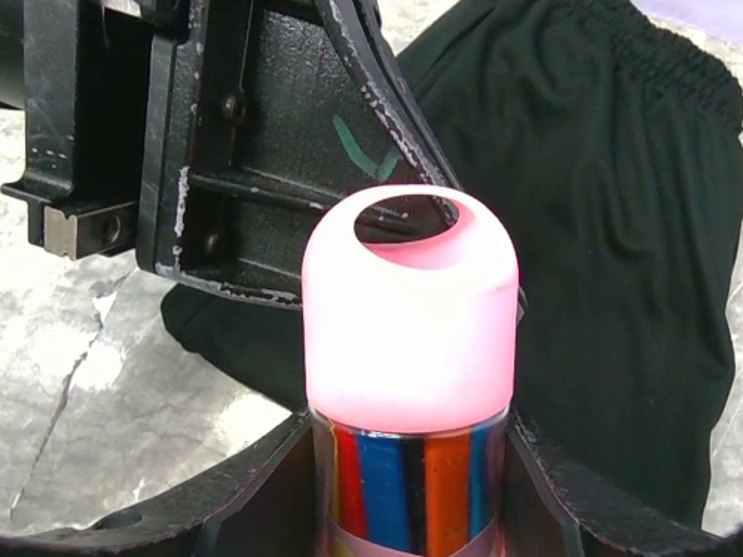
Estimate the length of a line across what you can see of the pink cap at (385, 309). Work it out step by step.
Actual span ≈ 4.0 cm
Opposite edges: (303, 309), (516, 309)
Span in the image = 516 − 303 = 213 px
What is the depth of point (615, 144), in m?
0.300
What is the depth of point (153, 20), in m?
0.102
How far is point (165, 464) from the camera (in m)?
0.287
